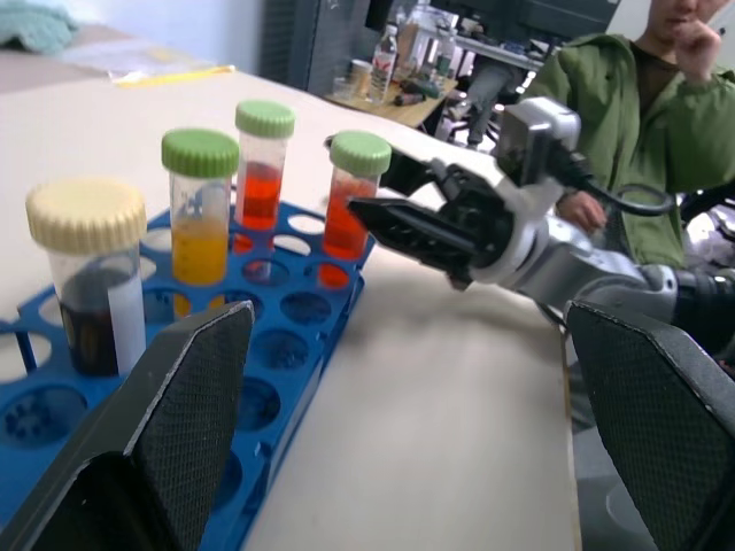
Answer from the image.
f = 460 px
- I want the one farther from the camera, the green jacket near <620, 121> or pixel <533, 440>.
= green jacket near <620, 121>
- Depth-wise, pixel <85, 233> or pixel <267, 299>: which comes first?
= pixel <85, 233>
- Which has the larger depth value, pixel <103, 266> or pixel <458, 470>?
= pixel <458, 470>
